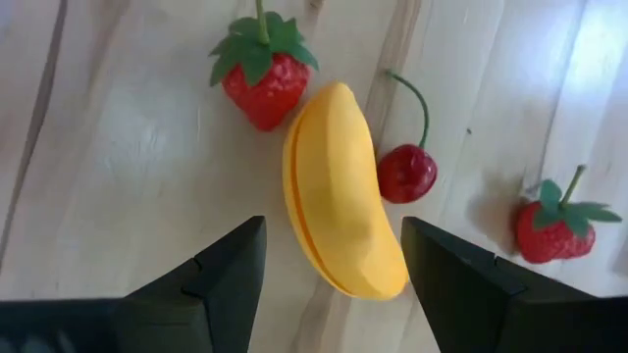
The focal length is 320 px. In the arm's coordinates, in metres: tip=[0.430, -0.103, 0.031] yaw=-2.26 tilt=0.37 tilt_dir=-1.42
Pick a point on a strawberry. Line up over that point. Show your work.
Strawberry: at (262, 73)
Where the gripper would land: (343, 230)
Offset right in the image ≈ -0.026 m
Offset up in the image ≈ 0.051 m
Image right, in the arm's axes = (cos(yaw), sin(yaw)) = (cos(-2.26), sin(-2.26)) = (-0.636, -0.772)
Image up, in the arm's axes = (-sin(yaw), cos(yaw)) = (0.772, -0.636)
Move = offset right × image right + offset up × image up = -0.026 × (-0.636, -0.772) + 0.051 × (0.772, -0.636) = (0.056, -0.012) m
Target = tip + move = (0.430, -0.103) + (0.056, -0.012) = (0.486, -0.115) m
Distance to move = √(0.056² + (-0.012)²) = 0.057 m
Already lined up (within 0.02 m)? 0.057 ≥ 0.02, so no
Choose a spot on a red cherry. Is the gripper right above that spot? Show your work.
Red cherry: at (407, 172)
Where the gripper would land: (343, 230)
Offset right in the image ≈ 0.034 m
Offset up in the image ≈ 0.019 m
Image right, in the arm's axes = (cos(yaw), sin(yaw)) = (cos(-2.26), sin(-2.26)) = (-0.636, -0.772)
Image up, in the arm's axes = (-sin(yaw), cos(yaw)) = (0.772, -0.636)
Move = offset right × image right + offset up × image up = 0.034 × (-0.636, -0.772) + 0.019 × (0.772, -0.636) = (-0.007, -0.038) m
Target = tip + move = (0.430, -0.103) + (-0.007, -0.038) = (0.423, -0.141) m
Distance to move = √((-0.007)² + (-0.038)²) = 0.039 m
Lined up (within 0.02 m)? 0.039 ≥ 0.02, so no
